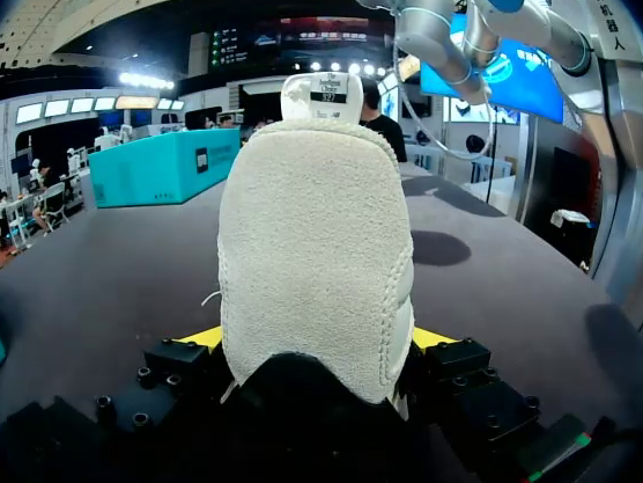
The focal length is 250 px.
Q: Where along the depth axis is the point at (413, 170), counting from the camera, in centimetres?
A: 78 cm, roughly.
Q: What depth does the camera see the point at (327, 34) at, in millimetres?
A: Roughly 4421 mm.
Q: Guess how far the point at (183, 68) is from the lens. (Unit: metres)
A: Maybe 4.52 m.
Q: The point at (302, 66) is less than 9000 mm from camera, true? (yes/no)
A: Yes
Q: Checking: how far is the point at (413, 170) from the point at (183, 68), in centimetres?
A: Approximately 696 cm.
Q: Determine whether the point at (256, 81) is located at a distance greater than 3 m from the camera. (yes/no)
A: Yes
